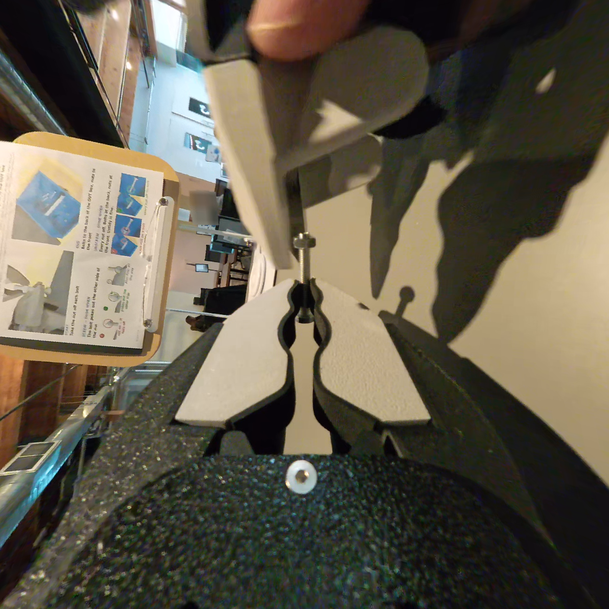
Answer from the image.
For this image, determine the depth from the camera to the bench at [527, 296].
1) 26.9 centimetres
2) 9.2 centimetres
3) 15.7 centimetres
2)
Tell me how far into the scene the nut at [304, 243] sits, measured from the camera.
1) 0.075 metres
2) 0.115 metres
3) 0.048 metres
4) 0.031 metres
2)
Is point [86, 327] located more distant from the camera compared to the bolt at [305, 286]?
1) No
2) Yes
2)
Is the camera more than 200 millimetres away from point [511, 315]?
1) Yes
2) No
2)
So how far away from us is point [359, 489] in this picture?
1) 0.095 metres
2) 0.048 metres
2)
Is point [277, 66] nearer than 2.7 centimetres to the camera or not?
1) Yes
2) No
2)
